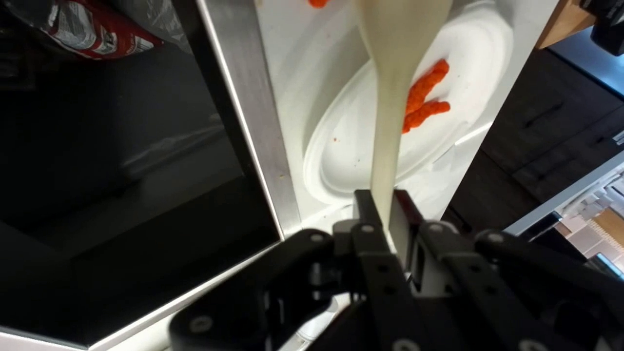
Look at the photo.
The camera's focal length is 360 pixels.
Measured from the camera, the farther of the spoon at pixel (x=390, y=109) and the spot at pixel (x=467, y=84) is the spot at pixel (x=467, y=84).
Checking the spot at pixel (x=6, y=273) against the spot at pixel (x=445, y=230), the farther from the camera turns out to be the spot at pixel (x=6, y=273).
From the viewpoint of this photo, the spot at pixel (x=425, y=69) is 205 mm away.
